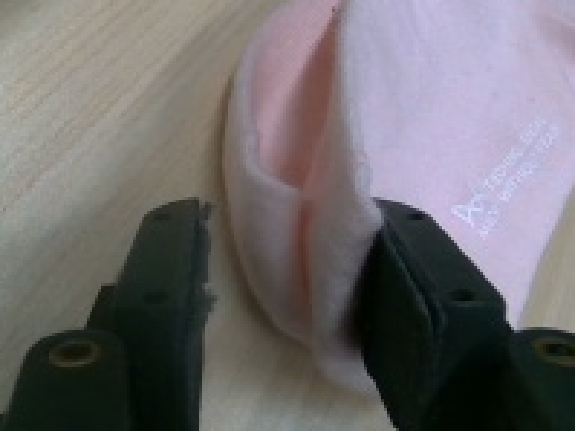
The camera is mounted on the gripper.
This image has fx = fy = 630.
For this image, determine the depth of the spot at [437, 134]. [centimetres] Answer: 14.6 centimeters
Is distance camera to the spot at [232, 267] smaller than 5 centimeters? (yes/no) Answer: No
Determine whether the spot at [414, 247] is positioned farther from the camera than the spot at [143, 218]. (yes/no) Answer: No
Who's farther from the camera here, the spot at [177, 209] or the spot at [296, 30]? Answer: The spot at [296, 30]
